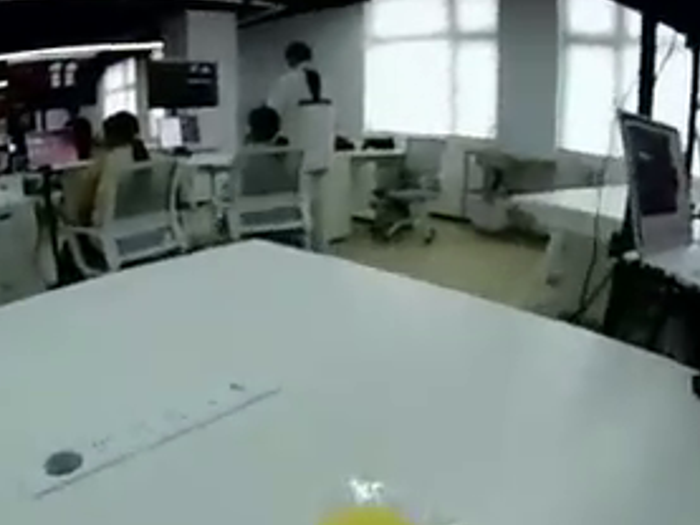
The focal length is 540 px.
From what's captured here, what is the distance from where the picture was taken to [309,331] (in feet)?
2.391

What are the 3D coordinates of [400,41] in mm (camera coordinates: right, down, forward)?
(565, -2475, 5575)

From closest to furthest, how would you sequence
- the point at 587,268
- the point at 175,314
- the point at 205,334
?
1. the point at 205,334
2. the point at 175,314
3. the point at 587,268

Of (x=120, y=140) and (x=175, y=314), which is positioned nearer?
(x=175, y=314)

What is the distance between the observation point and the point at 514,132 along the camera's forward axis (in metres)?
4.979

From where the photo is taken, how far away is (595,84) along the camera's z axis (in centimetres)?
438.2

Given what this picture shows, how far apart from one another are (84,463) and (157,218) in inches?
98.01

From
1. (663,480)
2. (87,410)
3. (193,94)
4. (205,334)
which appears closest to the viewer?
(663,480)

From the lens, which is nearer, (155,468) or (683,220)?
(155,468)

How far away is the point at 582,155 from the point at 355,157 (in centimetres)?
206.6

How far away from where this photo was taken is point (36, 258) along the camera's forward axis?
2.760 meters

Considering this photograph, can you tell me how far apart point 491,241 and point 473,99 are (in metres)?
1.498

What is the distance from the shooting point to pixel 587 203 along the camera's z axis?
7.482 ft

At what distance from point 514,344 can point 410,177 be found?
15.059 feet

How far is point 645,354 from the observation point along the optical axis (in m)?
0.687

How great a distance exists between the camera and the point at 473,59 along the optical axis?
511.7 cm

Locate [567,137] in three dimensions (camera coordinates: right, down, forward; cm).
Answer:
(200.4, -124.0, 464.4)

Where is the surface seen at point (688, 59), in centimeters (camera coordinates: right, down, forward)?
(288.6, -192.7, 374.0)

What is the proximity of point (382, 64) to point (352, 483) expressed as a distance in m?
5.882

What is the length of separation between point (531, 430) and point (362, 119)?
19.114 ft

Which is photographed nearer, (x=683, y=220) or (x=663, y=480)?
(x=663, y=480)

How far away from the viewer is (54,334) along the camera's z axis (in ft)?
2.358

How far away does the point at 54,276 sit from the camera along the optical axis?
298.6 cm
